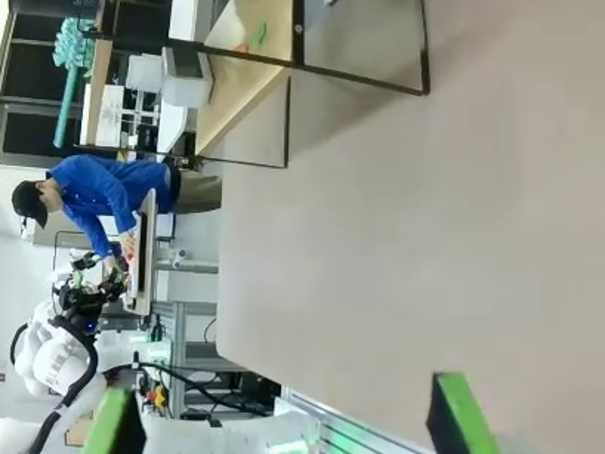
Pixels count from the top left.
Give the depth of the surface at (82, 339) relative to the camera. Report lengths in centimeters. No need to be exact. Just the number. 113
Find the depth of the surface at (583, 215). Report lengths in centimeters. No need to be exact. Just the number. 36
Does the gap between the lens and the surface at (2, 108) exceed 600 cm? No
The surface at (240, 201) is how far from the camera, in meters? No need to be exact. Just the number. 1.14
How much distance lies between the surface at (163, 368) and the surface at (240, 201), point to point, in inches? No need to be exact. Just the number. 52
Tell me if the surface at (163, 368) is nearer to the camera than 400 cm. Yes
